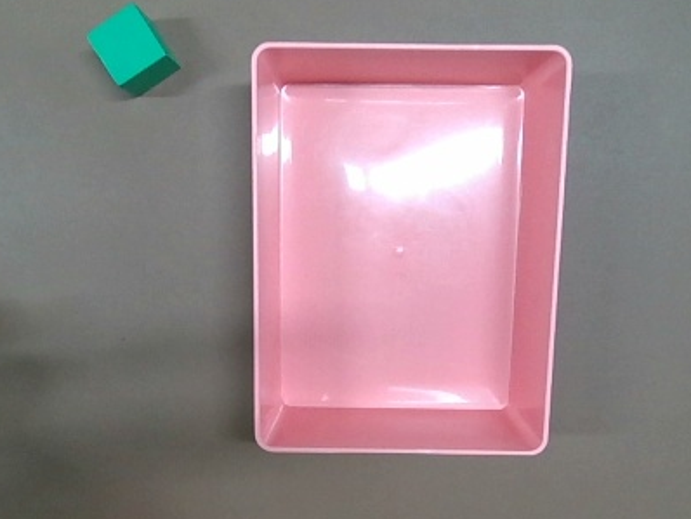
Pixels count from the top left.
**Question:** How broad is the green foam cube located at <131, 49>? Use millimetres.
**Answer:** 52 mm

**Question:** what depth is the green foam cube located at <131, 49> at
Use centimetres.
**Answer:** 55.1 cm

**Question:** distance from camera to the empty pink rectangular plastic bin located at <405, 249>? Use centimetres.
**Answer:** 62.2 cm

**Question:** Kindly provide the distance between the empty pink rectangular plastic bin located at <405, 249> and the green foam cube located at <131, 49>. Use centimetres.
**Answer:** 28.9 cm

